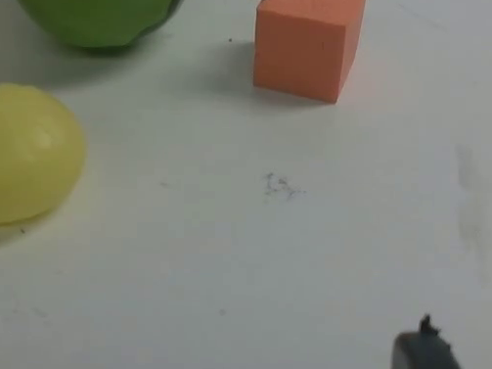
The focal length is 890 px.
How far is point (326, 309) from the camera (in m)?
0.281
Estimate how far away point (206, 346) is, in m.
0.270
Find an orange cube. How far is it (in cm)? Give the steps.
Pixel: (311, 9)
Edges: (256, 23), (357, 43)
Span in pixels = √((357 − 256)² + (43 − 23)²) = 103 px
Real span ≈ 4.0 cm
Distance = focal length × real span / span in pixels = 890 × 4.0 / 103 = 34.6 cm
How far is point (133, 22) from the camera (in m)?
0.355
